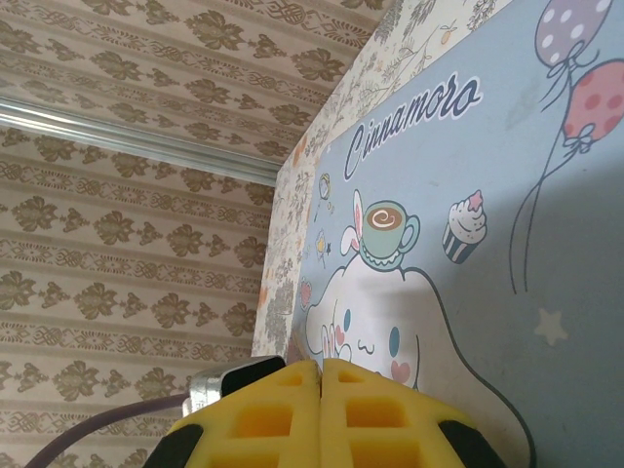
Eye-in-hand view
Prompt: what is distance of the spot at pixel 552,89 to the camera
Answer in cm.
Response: 16.2 centimeters.

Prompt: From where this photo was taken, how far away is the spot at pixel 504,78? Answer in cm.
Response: 19.2 centimeters.

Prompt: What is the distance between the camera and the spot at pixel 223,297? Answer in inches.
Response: 30.7 inches.

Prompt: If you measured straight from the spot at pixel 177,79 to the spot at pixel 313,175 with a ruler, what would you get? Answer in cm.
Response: 27.1 centimeters.

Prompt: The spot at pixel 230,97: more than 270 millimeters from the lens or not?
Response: Yep.

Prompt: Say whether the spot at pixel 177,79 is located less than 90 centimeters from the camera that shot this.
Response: Yep.

